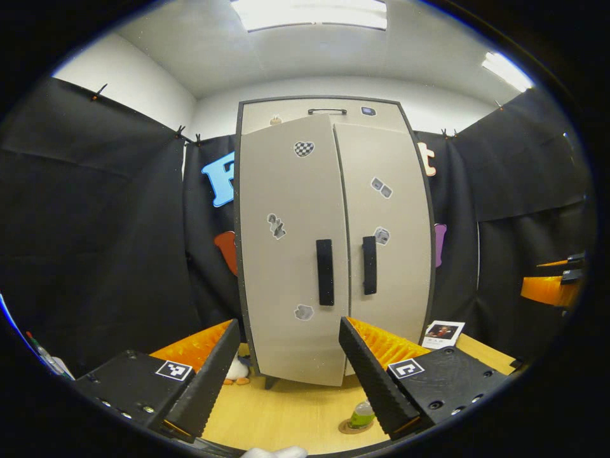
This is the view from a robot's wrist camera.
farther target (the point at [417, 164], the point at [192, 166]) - The point at [192, 166].
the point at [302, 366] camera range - 41.8 centimetres.
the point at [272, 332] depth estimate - 43.4 centimetres.
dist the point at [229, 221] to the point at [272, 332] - 84.0 centimetres.
